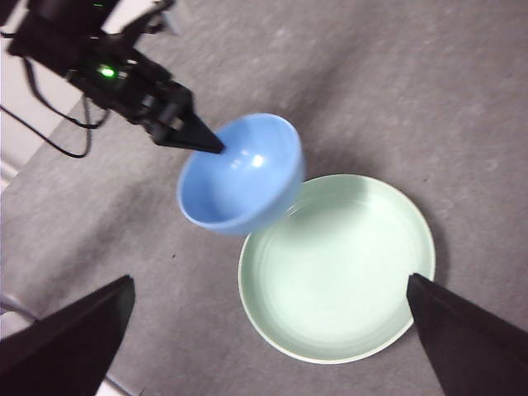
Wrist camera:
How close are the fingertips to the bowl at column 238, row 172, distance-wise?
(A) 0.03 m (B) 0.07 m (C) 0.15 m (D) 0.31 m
D

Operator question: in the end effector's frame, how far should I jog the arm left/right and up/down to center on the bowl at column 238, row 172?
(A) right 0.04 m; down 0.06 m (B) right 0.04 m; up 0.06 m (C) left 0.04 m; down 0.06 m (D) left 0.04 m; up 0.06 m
C

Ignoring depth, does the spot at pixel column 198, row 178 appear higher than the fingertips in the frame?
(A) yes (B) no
A

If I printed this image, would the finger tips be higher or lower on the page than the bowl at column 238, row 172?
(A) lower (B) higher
A

